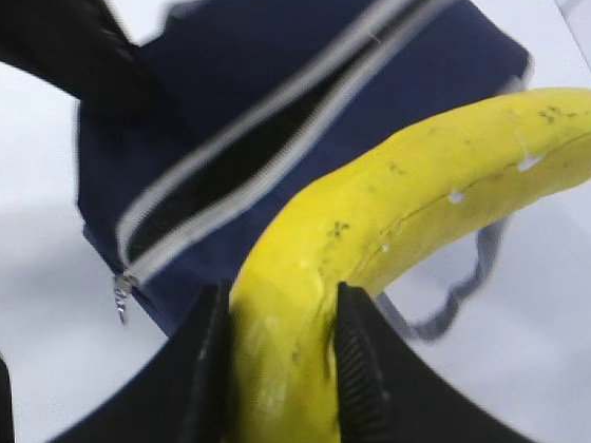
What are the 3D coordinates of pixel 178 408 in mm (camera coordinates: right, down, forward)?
(-16, 26, 71)

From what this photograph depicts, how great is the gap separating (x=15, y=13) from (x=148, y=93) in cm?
6.5

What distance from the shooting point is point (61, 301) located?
0.375 metres

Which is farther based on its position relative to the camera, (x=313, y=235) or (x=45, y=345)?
(x=45, y=345)

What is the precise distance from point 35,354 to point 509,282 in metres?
0.375

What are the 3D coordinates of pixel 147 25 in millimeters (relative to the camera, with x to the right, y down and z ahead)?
(-138, -182, 477)

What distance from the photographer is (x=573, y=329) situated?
0.445 meters

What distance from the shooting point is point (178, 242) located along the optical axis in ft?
0.753

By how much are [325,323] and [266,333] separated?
0.013 metres

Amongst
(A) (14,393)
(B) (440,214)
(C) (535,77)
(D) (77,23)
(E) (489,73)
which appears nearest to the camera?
(B) (440,214)

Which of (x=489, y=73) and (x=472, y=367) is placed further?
(x=472, y=367)

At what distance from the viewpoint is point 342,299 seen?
10.7 centimetres

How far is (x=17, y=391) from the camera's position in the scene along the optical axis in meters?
0.349

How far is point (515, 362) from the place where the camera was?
42.6 centimetres

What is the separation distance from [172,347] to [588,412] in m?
0.439

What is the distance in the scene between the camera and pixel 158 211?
234 millimetres

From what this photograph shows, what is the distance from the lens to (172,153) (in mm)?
236

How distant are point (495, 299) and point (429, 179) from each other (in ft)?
1.155

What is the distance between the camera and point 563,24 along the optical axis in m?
0.571

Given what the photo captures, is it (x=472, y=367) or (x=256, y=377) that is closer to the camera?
(x=256, y=377)

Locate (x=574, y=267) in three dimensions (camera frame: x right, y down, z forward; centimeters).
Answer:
(24.6, 4.0, 46.7)

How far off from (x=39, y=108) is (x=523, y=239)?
1.412ft

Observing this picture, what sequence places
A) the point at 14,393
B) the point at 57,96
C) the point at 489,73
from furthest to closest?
the point at 57,96 > the point at 14,393 > the point at 489,73
